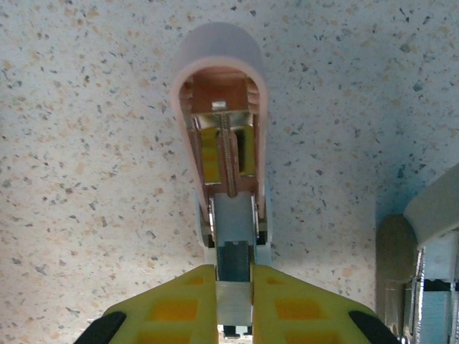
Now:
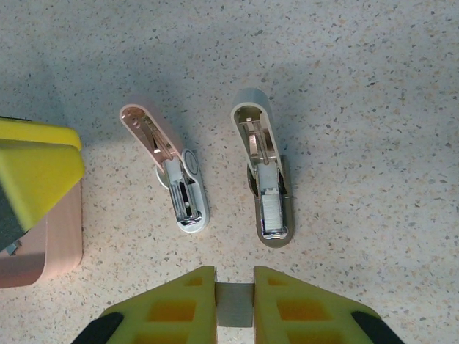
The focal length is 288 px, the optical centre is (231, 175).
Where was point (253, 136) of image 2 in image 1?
moved
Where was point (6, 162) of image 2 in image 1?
out of view
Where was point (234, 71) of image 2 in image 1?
[347, 17]
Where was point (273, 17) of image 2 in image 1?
out of view
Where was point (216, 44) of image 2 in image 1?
out of view
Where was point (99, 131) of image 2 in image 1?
[17, 98]
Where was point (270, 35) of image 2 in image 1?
out of view
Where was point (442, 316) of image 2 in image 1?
out of view
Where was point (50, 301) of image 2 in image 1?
out of view
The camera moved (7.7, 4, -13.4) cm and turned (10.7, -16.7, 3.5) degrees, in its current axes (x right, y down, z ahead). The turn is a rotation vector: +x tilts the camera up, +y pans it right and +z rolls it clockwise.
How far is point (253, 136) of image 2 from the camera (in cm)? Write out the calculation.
Match in image 1: it moved, so can't triangulate
Depth: about 18.0 cm
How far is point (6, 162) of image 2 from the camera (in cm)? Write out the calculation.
Match in image 1: out of view, so can't triangulate
Depth: about 10.5 cm
